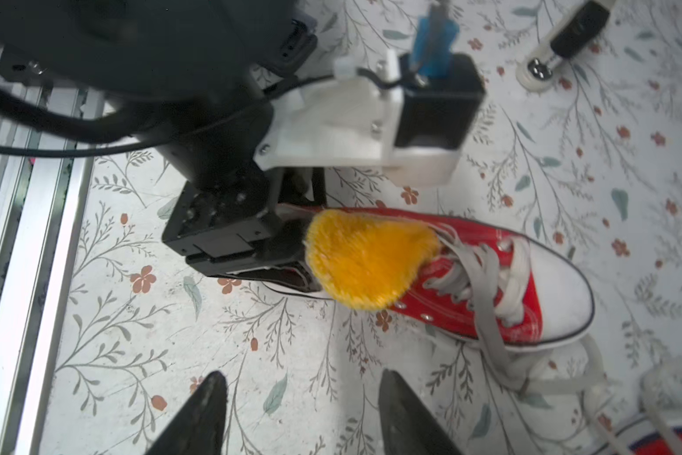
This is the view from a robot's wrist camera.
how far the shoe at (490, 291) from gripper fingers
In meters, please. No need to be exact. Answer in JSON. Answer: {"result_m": 0.14}
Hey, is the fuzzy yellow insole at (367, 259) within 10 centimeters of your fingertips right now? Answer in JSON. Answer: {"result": true}
